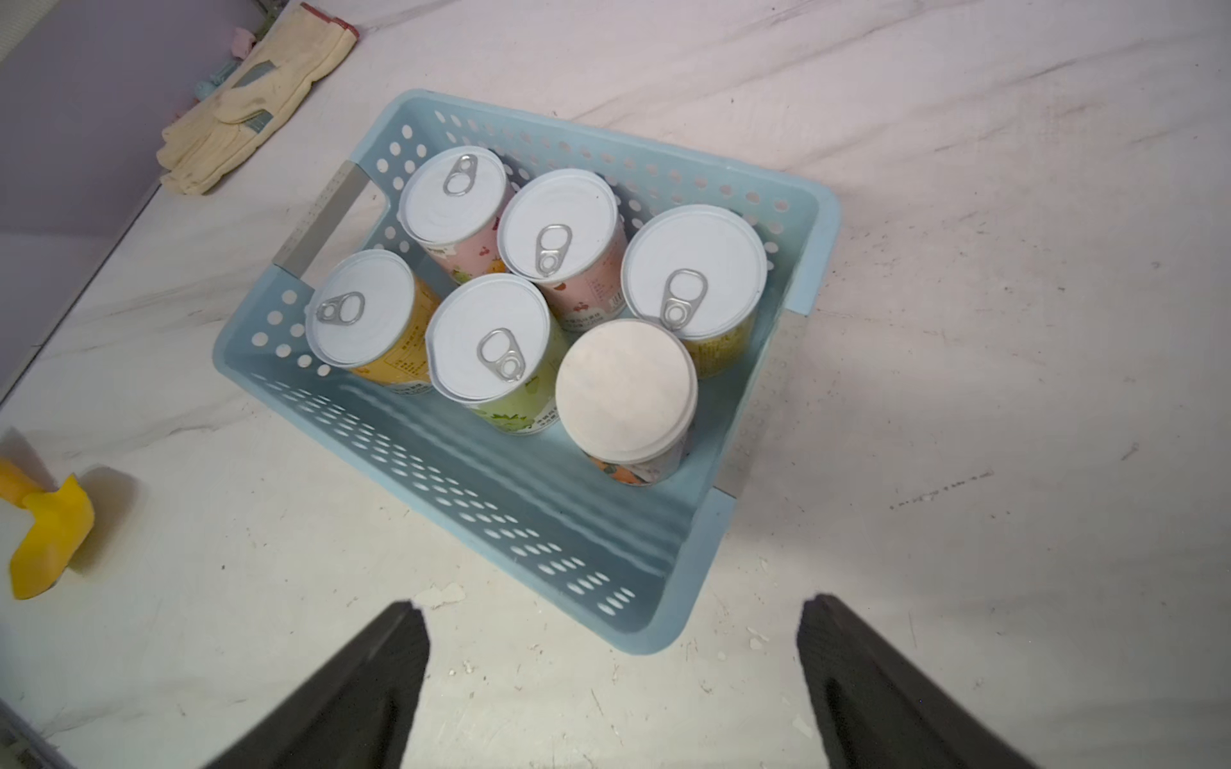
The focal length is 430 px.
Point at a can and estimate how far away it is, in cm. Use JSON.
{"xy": [561, 238], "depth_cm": 25.5}
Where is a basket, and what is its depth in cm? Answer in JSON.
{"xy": [613, 548], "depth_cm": 24.8}
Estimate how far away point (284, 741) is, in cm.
6.0
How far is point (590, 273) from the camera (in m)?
0.247
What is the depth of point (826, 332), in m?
0.267
